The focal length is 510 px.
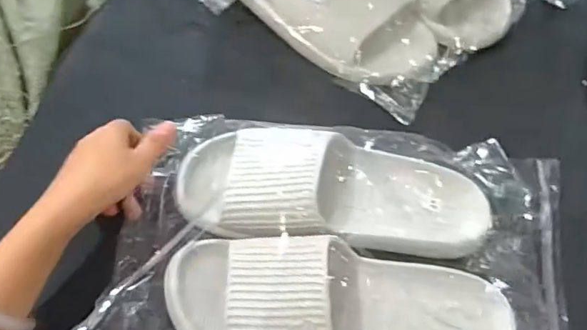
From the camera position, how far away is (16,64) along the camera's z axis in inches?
20.41

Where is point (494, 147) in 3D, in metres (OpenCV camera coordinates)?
(0.165, -0.013, 0.465)

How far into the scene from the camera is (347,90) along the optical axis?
1.708 ft

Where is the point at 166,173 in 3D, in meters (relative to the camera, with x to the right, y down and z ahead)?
(-0.116, 0.008, 0.450)

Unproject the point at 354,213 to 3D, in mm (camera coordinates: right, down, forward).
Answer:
(49, 42, 442)

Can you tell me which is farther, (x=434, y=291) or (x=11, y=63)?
(x=11, y=63)

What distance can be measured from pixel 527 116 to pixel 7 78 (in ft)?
1.764

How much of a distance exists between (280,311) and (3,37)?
1.390ft

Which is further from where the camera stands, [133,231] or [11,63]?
[11,63]

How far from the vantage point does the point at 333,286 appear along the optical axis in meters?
0.406

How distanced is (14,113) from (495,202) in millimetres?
470

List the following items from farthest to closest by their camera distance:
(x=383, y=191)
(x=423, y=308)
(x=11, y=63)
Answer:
(x=11, y=63) → (x=383, y=191) → (x=423, y=308)

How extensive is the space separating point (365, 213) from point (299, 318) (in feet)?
0.407

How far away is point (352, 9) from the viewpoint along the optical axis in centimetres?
51.5

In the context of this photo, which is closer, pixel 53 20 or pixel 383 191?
pixel 383 191

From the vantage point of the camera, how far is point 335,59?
20.59 inches

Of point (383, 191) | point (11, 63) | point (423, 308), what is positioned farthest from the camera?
point (11, 63)

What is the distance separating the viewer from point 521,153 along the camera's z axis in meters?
0.551

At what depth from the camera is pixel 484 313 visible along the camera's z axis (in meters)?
0.401

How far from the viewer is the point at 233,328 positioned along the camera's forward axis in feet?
1.186

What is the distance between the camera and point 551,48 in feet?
1.949

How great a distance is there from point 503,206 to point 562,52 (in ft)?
0.731

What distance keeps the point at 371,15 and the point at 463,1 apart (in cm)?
11.9
